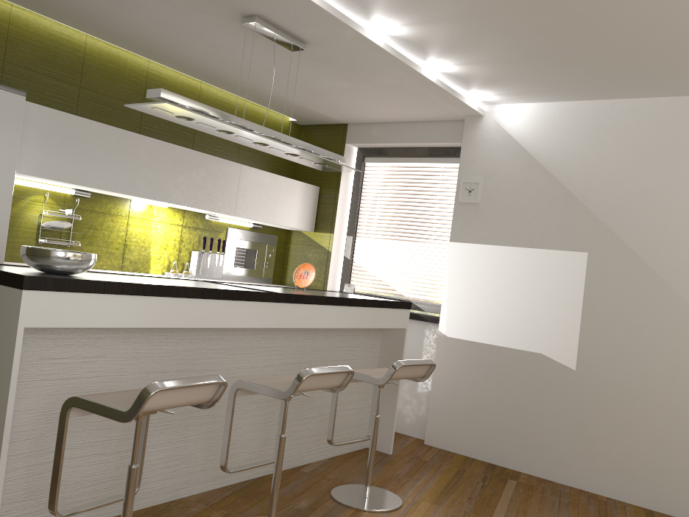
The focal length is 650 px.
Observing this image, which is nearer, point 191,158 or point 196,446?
point 196,446

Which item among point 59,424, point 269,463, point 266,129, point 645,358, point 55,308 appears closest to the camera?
point 59,424

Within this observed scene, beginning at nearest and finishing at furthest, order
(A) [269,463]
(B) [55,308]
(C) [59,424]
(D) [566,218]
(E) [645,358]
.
1. (C) [59,424]
2. (B) [55,308]
3. (A) [269,463]
4. (E) [645,358]
5. (D) [566,218]

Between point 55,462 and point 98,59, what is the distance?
3.18 metres

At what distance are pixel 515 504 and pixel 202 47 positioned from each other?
11.7 feet

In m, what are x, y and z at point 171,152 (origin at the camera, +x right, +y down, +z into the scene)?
(-1.26, -0.77, 4.77)

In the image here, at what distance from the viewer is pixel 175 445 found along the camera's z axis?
339 cm

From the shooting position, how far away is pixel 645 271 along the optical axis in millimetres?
4408

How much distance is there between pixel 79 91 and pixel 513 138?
3.18 m

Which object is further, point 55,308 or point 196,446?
point 196,446

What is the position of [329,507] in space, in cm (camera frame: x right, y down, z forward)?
(-8, 137, 358)

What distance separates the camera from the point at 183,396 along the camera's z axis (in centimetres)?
234

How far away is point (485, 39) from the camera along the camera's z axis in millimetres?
3832

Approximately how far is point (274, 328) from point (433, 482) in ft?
4.91

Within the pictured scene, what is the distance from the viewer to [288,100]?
5.51 meters

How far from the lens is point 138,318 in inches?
113

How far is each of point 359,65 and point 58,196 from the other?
222 centimetres

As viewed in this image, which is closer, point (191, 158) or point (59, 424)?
point (59, 424)

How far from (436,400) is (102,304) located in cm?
318

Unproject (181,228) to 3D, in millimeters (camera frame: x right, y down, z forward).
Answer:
(-1329, -243, 5336)

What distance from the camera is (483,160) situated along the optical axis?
5.17 metres

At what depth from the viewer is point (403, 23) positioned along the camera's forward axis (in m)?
3.75

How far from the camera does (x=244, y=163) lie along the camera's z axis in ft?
19.2
